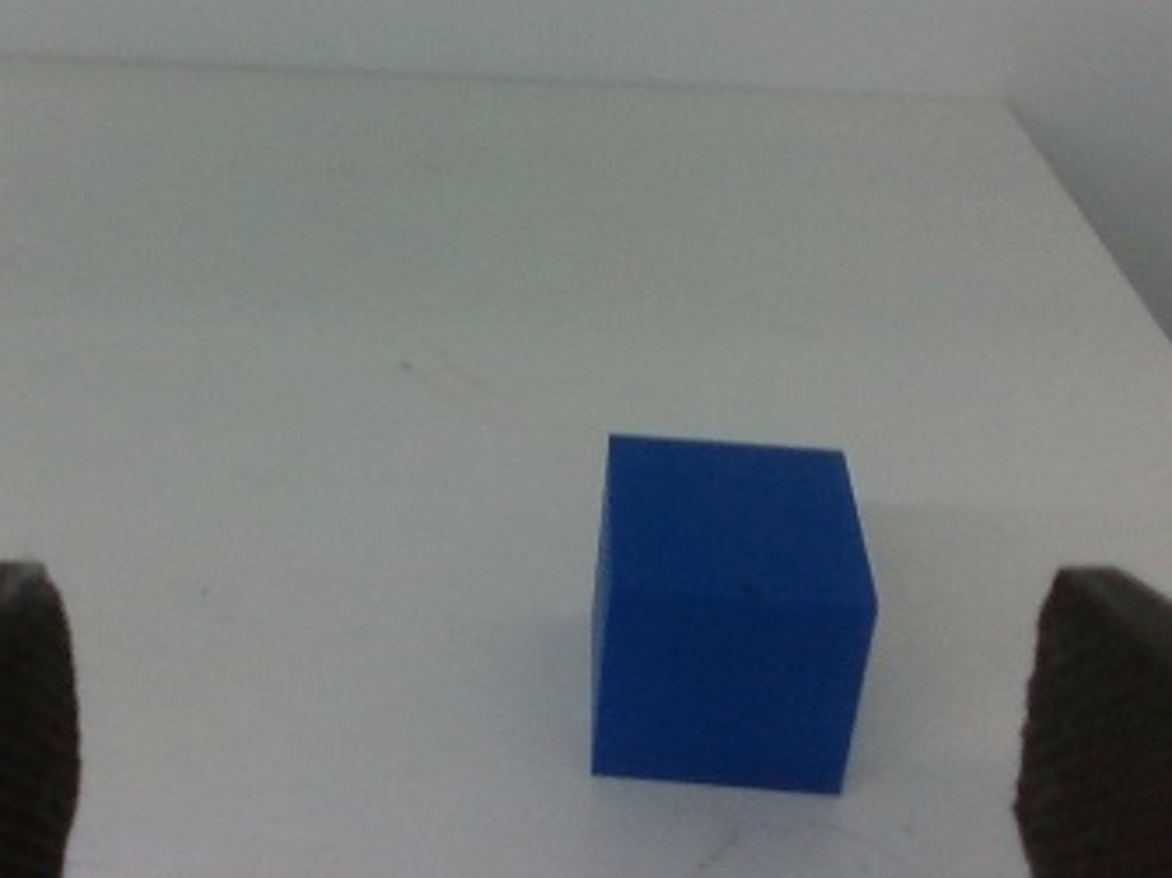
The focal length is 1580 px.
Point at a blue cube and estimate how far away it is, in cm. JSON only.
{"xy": [729, 610], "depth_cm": 28.8}
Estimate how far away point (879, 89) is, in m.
0.650
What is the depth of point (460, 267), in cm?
50.4
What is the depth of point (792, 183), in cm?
56.9
